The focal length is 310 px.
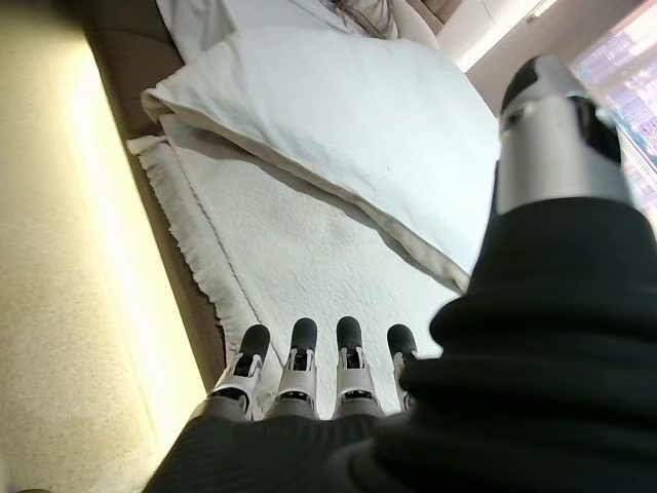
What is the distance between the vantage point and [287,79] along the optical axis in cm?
50.8

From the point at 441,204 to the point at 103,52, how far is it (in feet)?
2.36

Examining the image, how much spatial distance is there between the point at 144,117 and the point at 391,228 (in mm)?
483

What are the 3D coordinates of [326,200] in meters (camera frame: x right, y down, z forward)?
(0.006, -0.080, 0.510)

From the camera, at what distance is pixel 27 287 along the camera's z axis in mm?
510

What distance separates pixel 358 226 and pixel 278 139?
0.608 ft

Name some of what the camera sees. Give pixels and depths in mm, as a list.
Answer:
- blanket [298, 257]: 474 mm

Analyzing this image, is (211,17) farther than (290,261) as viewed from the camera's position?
Yes

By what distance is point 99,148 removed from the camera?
693 mm

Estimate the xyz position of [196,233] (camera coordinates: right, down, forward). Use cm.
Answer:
(-19.7, -2.5, 48.7)

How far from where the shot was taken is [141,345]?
0.58 meters

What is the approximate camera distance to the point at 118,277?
0.61m

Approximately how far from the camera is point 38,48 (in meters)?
0.70

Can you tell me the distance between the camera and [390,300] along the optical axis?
47.3cm

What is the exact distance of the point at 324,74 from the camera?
0.55m

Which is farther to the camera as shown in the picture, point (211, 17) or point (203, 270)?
point (211, 17)

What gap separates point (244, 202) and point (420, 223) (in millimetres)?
281
